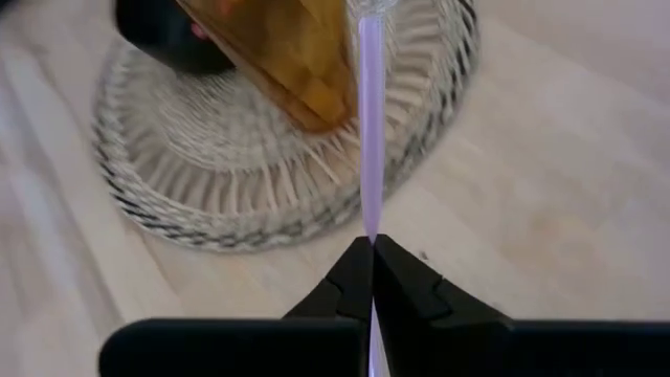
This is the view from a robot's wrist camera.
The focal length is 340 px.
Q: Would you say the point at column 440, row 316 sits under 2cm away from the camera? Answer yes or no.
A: No
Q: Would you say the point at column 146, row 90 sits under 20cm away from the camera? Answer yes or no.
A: No
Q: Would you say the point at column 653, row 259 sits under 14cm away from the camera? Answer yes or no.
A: No
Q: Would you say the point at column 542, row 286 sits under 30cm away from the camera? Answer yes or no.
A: Yes
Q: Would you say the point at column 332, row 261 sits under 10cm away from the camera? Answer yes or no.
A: No
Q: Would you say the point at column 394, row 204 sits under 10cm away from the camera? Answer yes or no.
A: No
